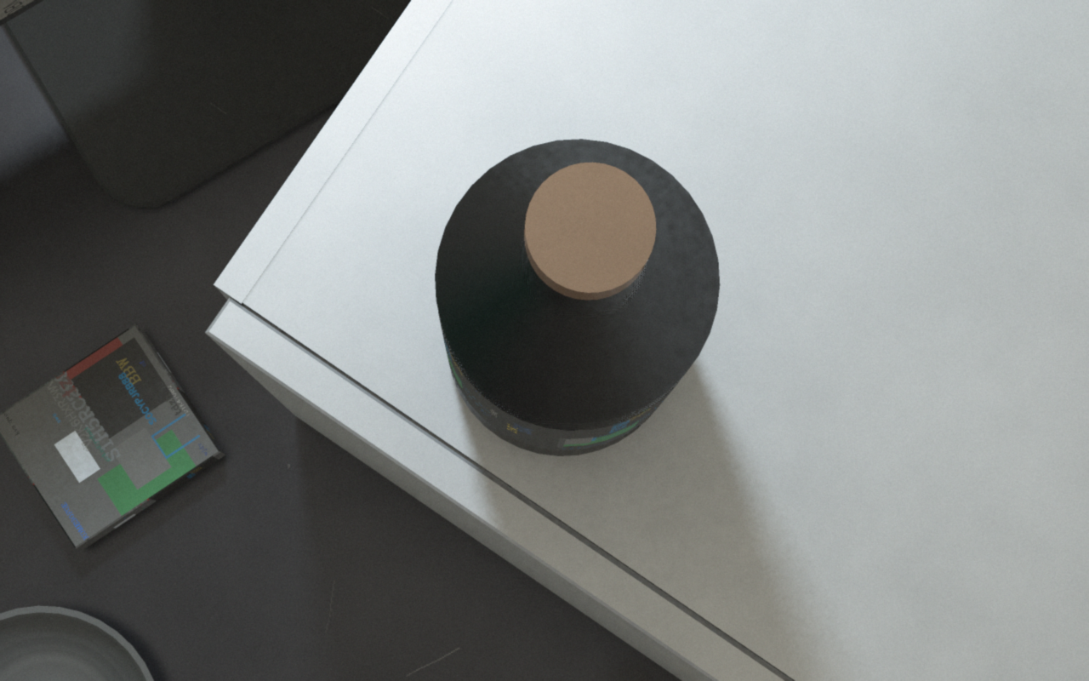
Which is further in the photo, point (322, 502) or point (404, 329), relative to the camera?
point (322, 502)

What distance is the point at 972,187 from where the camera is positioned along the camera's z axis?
100.3 centimetres

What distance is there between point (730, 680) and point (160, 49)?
0.575 metres

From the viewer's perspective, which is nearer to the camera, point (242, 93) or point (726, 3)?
point (726, 3)

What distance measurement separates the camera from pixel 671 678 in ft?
4.706

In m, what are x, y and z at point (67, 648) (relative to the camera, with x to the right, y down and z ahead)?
(-0.223, 0.144, 1.422)

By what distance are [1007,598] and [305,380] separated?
0.785 feet

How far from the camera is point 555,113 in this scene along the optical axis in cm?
100.3

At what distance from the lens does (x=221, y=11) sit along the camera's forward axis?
1.448 metres

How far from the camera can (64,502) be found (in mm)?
1409

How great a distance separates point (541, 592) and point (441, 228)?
466mm

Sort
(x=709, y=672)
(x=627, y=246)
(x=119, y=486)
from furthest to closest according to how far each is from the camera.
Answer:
(x=119, y=486)
(x=709, y=672)
(x=627, y=246)

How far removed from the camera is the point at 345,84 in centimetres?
144.6

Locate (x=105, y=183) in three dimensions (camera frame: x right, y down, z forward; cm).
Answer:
(-20.7, -7.4, 144.0)

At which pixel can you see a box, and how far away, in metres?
(108, 437), 1.412 metres

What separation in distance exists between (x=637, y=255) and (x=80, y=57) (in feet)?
2.609

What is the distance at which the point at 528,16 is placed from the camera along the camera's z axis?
1.005 metres

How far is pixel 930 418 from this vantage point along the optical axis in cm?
99.6
